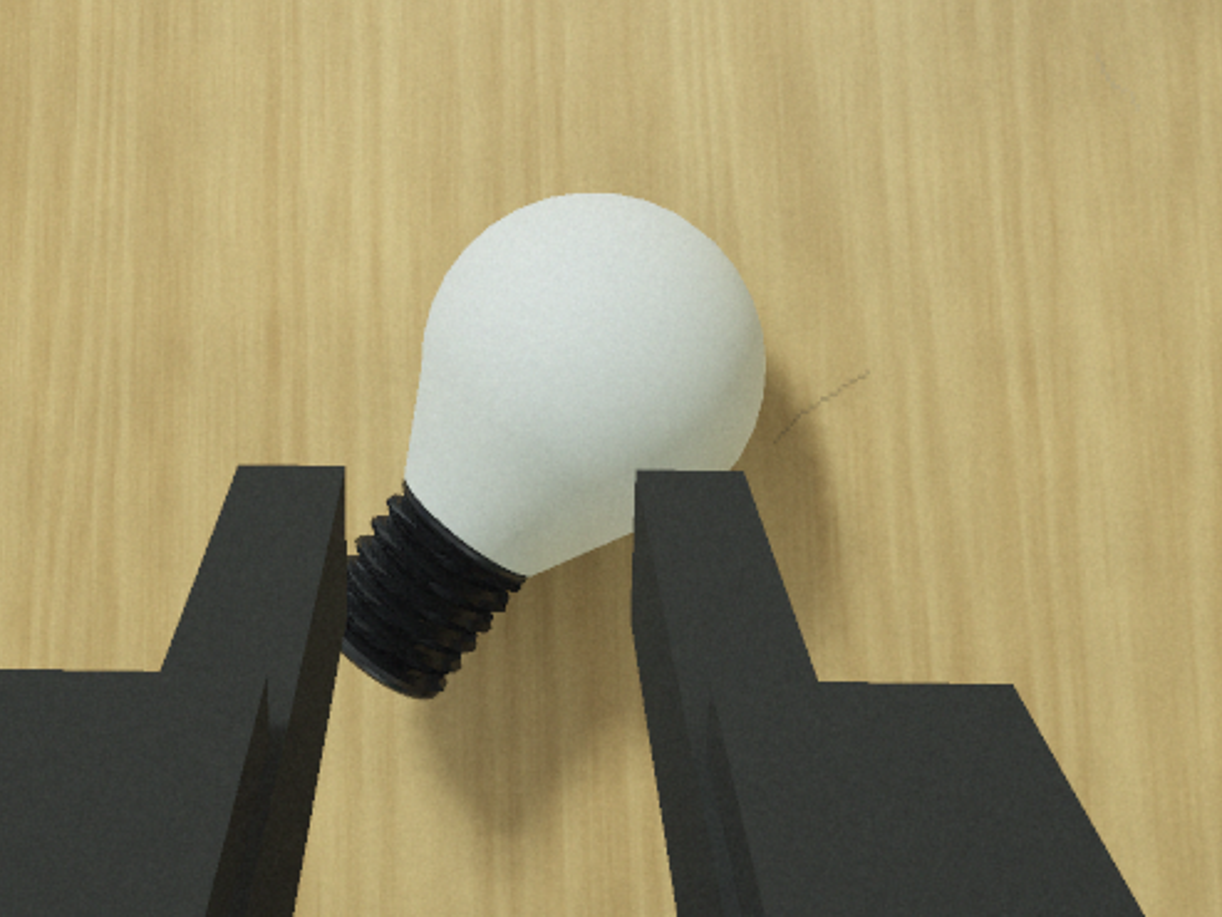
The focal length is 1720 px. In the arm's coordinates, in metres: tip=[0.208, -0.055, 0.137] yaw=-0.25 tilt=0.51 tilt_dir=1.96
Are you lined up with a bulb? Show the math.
Bulb: pixel (549, 417)
Where the gripper would land: (730, 518)
Gap right in the image ≈ -0.015 m
Gap up in the image ≈ 0.015 m
Image right, in the arm's axes = (cos(yaw), sin(yaw)) = (cos(-0.25), sin(-0.25)) = (0.969, -0.247)
Image up, in the arm's axes = (-sin(yaw), cos(yaw)) = (0.247, 0.969)
Move = gap right × image right + gap up × image up = -0.015 × (0.969, -0.247) + 0.015 × (0.247, 0.969) = (-0.011, 0.018) m
New position = tip + move = (0.208, -0.055) + (-0.011, 0.018) = (0.197, -0.037) m
Length of the move = √((-0.011)² + 0.018²) = 0.021 m
Lined up (within 0.02 m)? 0.021 ≥ 0.02, so no
